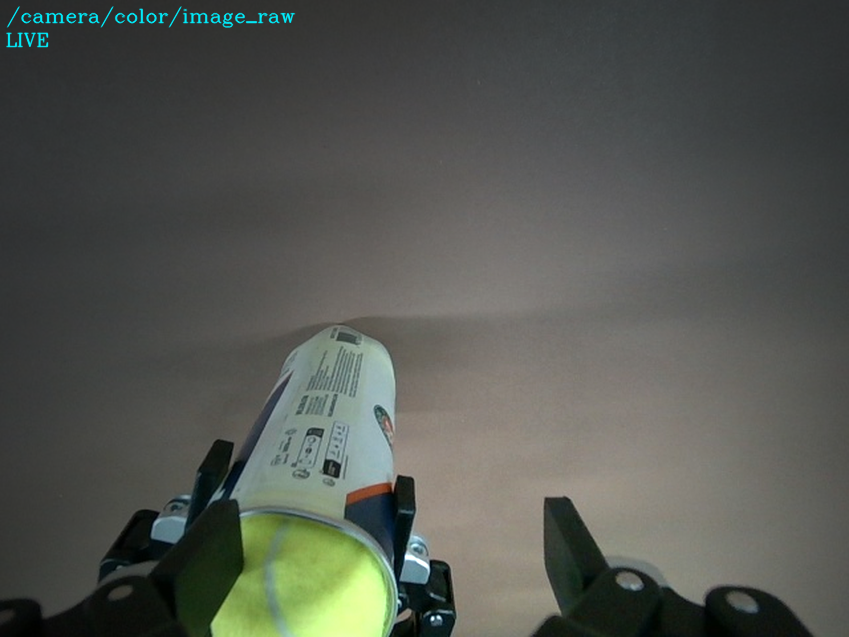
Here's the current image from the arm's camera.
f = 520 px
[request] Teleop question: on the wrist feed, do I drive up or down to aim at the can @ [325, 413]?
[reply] up
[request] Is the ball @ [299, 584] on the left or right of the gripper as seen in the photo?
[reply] left
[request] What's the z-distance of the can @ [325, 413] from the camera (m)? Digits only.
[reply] 0.220
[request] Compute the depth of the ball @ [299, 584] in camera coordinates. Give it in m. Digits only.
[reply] 0.156
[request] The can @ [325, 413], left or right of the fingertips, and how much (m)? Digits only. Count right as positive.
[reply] -0.032
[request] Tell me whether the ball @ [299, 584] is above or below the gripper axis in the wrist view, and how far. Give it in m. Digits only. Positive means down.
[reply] 0.020
